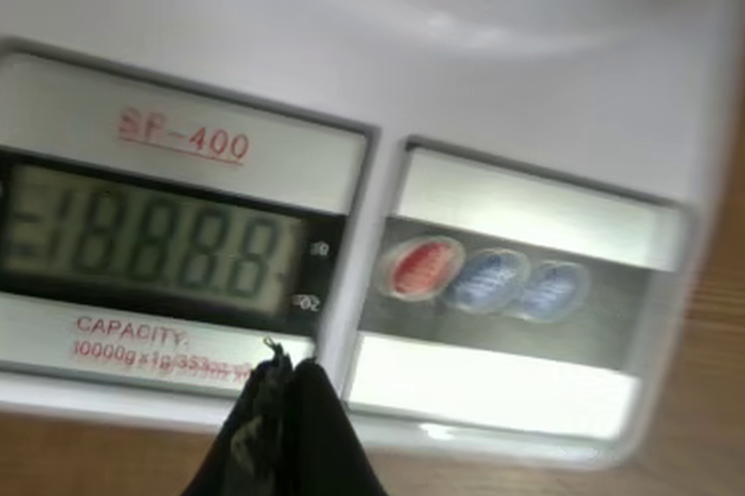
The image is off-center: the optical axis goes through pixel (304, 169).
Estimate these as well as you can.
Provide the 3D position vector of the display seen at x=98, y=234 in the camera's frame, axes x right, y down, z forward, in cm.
-3.5, 1.1, 11.2
